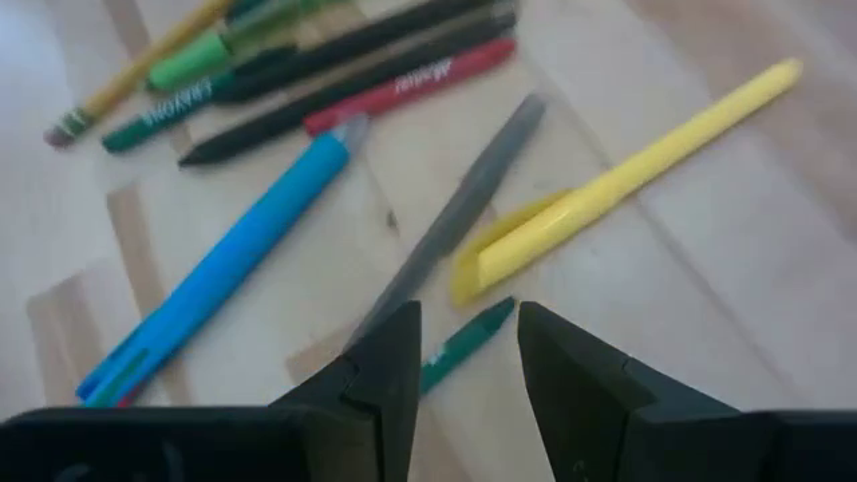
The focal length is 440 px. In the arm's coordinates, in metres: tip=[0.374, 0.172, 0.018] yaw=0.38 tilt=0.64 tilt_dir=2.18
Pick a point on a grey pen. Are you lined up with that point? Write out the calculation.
Grey pen: pixel (450, 226)
Spot straight below the gripper: (480, 324)
Error right in the image ≈ -0.009 m
Error up in the image ≈ 0.033 m
Image right, in the arm's axes = (cos(yaw), sin(yaw)) = (cos(0.38), sin(0.38)) = (0.929, 0.371)
Image up, in the arm's axes = (-sin(yaw), cos(yaw)) = (-0.371, 0.929)
Move = error right × image right + error up × image up = -0.009 × (0.929, 0.371) + 0.033 × (-0.371, 0.929) = (-0.021, 0.027) m
Target = tip + move = (0.374, 0.172) + (-0.021, 0.027) = (0.353, 0.199) m
Distance to move = √((-0.021)² + 0.027²) = 0.034 m
Lined up (within 0.02 m)? 0.034 ≥ 0.02, so no
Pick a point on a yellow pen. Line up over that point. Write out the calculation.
Yellow pen: pixel (525, 234)
Spot straight below the gripper: (480, 324)
Error right in the image ≈ 0.015 m
Error up in the image ≈ 0.029 m
Image right, in the arm's axes = (cos(yaw), sin(yaw)) = (cos(0.38), sin(0.38)) = (0.929, 0.371)
Image up, in the arm's axes = (-sin(yaw), cos(yaw)) = (-0.371, 0.929)
Move = error right × image right + error up × image up = 0.015 × (0.929, 0.371) + 0.029 × (-0.371, 0.929) = (0.003, 0.033) m
Target = tip + move = (0.374, 0.172) + (0.003, 0.033) = (0.377, 0.205) m
Distance to move = √(0.003² + 0.033²) = 0.033 m
Lined up before moving (within 0.02 m)? 0.033 ≥ 0.02, so no
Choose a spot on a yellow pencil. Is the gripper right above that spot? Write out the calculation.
Yellow pencil: pixel (75, 122)
Spot straight below the gripper: (480, 324)
Error right in the image ≈ -0.174 m
Error up in the image ≈ 0.088 m
Image right, in the arm's axes = (cos(yaw), sin(yaw)) = (cos(0.38), sin(0.38)) = (0.929, 0.371)
Image up, in the arm's axes = (-sin(yaw), cos(yaw)) = (-0.371, 0.929)
Move = error right × image right + error up × image up = -0.174 × (0.929, 0.371) + 0.088 × (-0.371, 0.929) = (-0.194, 0.017) m
Target = tip + move = (0.374, 0.172) + (-0.194, 0.017) = (0.180, 0.189) m
Distance to move = √((-0.194)² + 0.017²) = 0.195 m
Lined up (within 0.02 m)? 0.195 ≥ 0.02, so no
